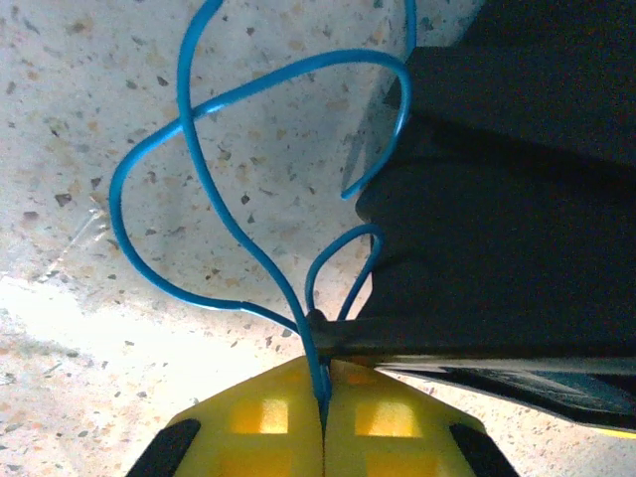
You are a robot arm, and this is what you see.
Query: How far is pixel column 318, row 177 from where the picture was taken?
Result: 9.4 cm
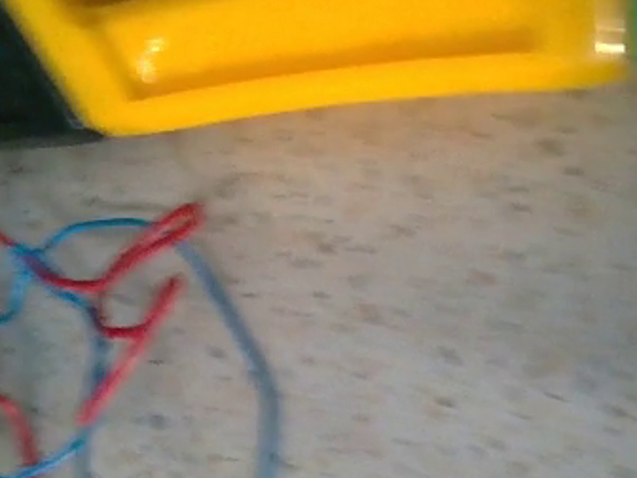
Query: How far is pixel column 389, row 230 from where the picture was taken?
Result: 17.9 cm
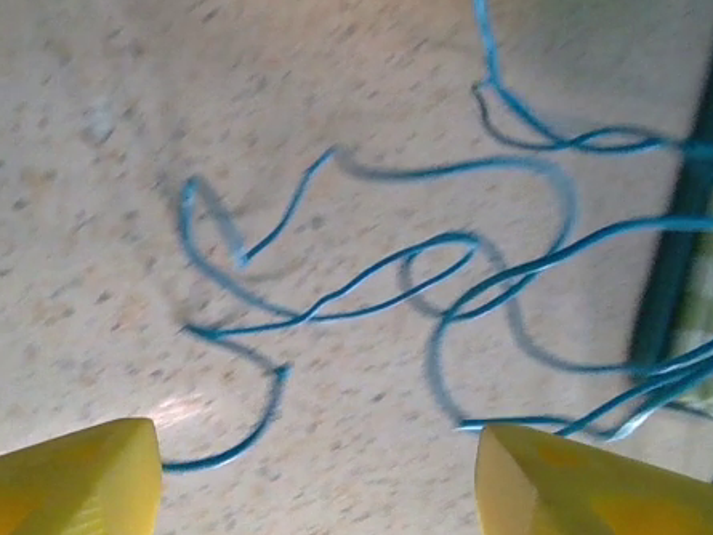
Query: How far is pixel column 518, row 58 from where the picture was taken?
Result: 24.4 cm
